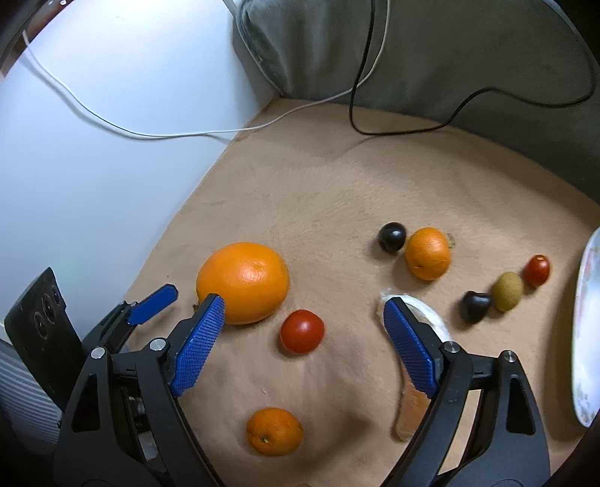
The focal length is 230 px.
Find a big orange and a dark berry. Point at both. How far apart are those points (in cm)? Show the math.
Big orange: pixel (243, 282), depth ≈ 14.7 cm
Dark berry: pixel (392, 237), depth ≈ 15.4 cm
Difference in the image plane ≈ 10.7 cm
Depth difference = 15.4 − 14.7 = 0.7 cm
Straight-line distance = √(difference in the image plane² + depth difference²) = √(10.7² + 0.7²) = 10.7 cm
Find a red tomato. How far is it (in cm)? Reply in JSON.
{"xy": [302, 330], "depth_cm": 14.2}
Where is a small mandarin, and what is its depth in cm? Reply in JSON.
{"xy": [275, 432], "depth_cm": 10.6}
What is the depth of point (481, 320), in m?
0.115
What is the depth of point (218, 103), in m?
0.285
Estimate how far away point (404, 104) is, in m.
0.222
